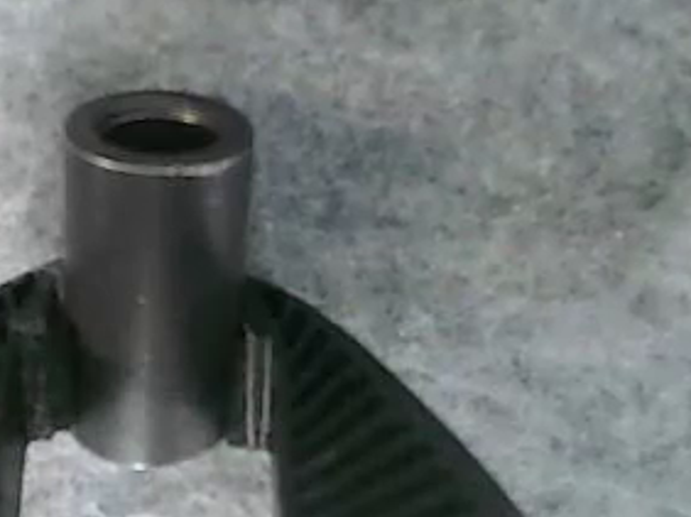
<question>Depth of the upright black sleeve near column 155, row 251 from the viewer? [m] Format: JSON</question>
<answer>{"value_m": 0.10}</answer>
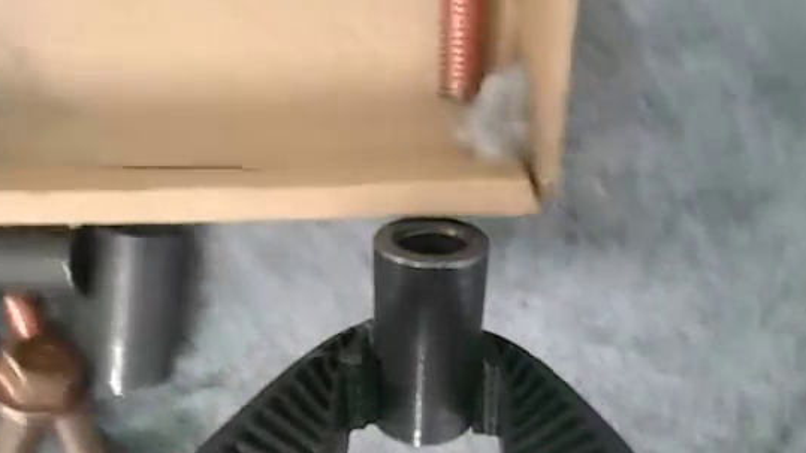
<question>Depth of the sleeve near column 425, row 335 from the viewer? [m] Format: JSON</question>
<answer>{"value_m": 0.10}</answer>
